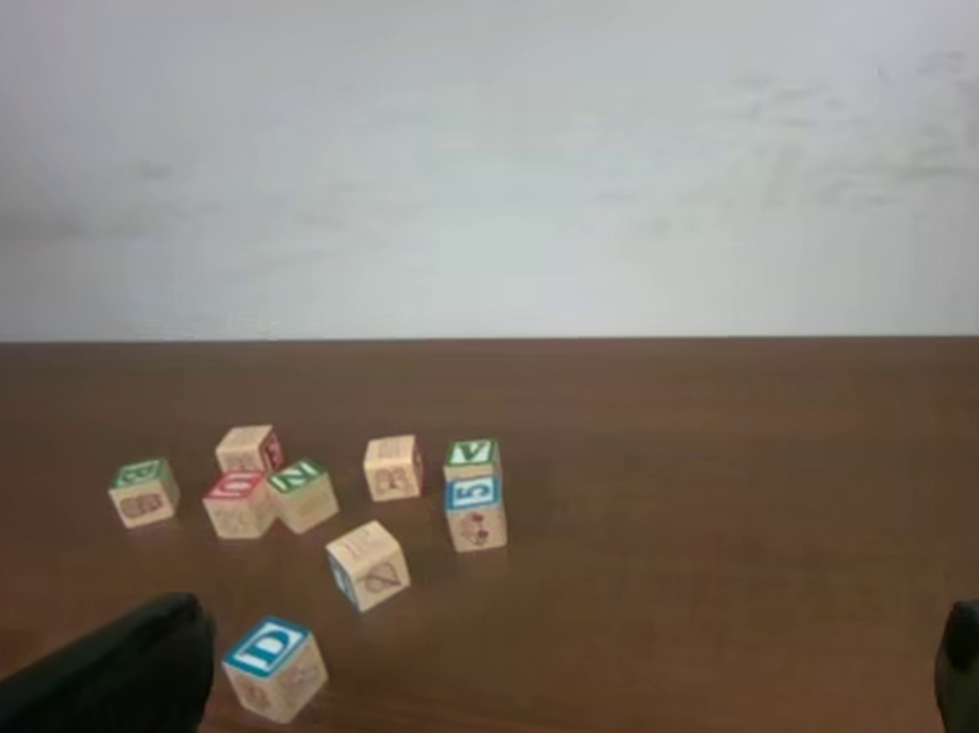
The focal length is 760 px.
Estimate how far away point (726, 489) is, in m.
0.461
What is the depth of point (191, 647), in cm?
9.0
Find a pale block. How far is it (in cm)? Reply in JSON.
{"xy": [372, 572], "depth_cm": 39.5}
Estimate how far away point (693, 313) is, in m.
0.645
